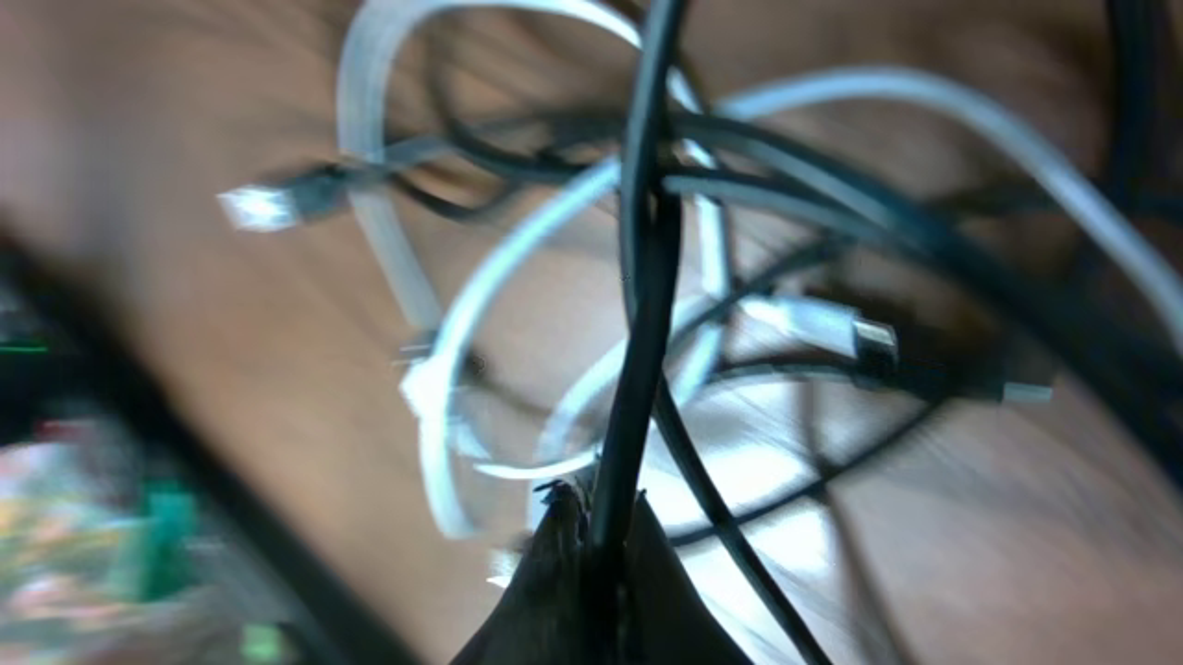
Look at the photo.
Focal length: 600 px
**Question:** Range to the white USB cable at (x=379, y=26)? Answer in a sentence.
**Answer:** The camera is 17.2 centimeters from the white USB cable at (x=379, y=26).

